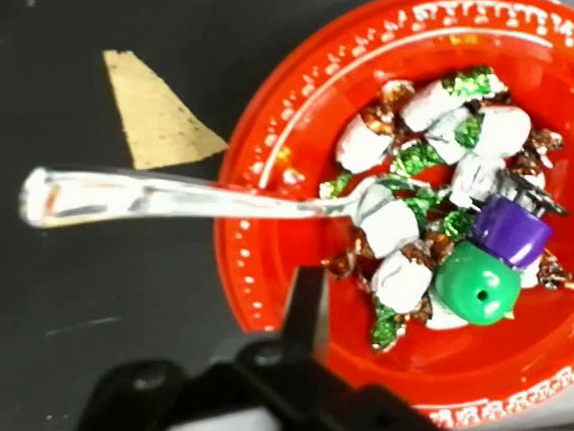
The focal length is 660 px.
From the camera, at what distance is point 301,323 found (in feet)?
0.42

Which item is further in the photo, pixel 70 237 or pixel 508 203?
pixel 70 237

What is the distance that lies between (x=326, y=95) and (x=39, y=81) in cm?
11.7

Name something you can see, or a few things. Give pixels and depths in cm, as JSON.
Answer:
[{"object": "spoon", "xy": [186, 195], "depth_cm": 20.8}]

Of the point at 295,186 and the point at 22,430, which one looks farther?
the point at 22,430

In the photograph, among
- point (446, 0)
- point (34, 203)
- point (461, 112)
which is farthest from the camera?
point (461, 112)

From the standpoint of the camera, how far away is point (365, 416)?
0.09 metres

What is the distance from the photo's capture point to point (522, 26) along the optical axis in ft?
0.70

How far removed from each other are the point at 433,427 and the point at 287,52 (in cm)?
20.3

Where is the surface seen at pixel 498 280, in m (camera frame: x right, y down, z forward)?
(0.083, 0.025, 0.251)

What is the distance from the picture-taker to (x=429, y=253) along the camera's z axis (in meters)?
0.27

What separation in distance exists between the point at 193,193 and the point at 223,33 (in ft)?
0.28

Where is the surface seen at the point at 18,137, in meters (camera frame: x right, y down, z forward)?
(-0.105, -0.031, 0.280)

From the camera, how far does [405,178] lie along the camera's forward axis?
269 millimetres

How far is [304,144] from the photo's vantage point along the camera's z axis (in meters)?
0.24

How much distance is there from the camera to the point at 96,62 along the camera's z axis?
0.884 ft

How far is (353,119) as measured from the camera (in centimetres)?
26.0

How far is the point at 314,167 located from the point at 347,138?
0.02 m
